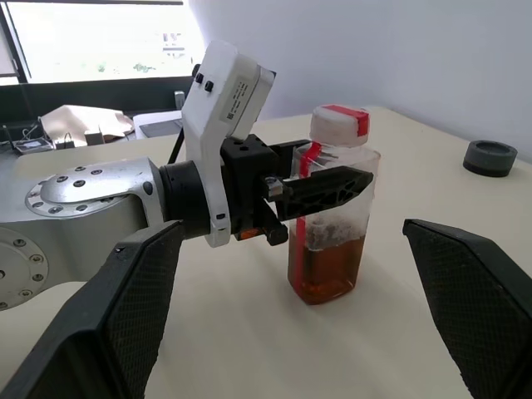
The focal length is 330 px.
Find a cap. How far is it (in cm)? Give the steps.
Pixel: (337, 125)
Opposite edges: (311, 123), (368, 128)
Span in the image = sqrt((368 - 311)**2 + (128 - 123)**2) = 57 px
Physical span ~ 3.7 cm
Depth = focal length * physical span / span in the image = 330 * 3.7 / 57 = 21.4 cm
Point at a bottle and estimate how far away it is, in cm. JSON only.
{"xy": [327, 238], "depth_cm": 23.6}
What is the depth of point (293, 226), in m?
0.245
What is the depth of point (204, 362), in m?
0.234
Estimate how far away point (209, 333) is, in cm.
25.4
